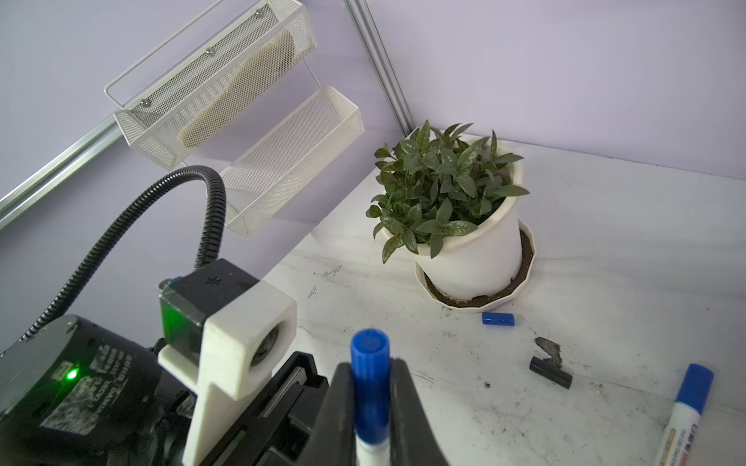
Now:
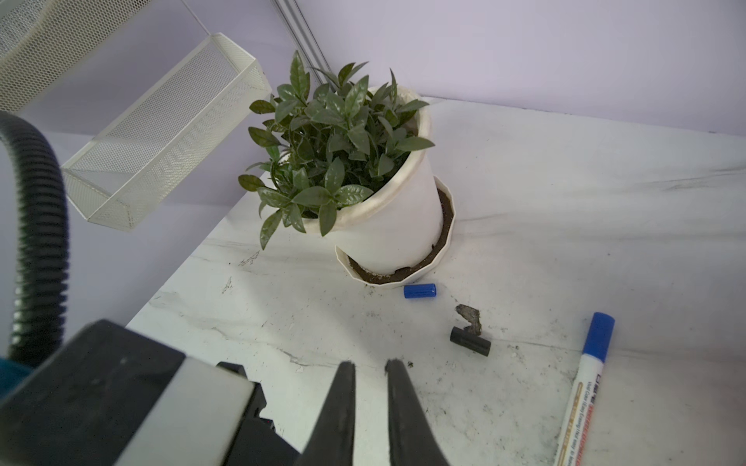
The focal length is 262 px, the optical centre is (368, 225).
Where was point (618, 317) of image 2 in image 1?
[718, 371]
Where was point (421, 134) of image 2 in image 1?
[515, 182]
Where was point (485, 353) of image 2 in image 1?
[566, 386]
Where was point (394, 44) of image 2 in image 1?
[476, 95]
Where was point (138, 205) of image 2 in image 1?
[257, 217]
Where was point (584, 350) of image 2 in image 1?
[678, 398]
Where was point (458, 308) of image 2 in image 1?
[537, 340]
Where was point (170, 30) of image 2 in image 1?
[293, 85]
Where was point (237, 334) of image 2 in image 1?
[321, 335]
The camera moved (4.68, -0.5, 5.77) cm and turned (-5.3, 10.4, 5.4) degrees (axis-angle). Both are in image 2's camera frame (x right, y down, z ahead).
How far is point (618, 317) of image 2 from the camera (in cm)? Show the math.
Match in image 1: (718, 371)
Lens distortion: small, but non-square pixels can throw off triangulation
Estimated depth ≈ 21.3 cm
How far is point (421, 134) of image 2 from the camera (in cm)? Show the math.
Match in image 1: (515, 182)
Lens distortion: small
Without the rotation = (515, 182) rotated by (5.3, -10.4, -5.4) degrees = (455, 150)
Shift in x = 455 − 421 = 34 px
Pixels from centre = 455 − 368 = 87 px
Depth = (focal length × move right − pixels from centre × move ahead) / shift = (262 × 4.68 − 87 × 5.77) / 34 = (1226.16 − 501.99) / 34 = 724.17 / 34 = 21.3 cm
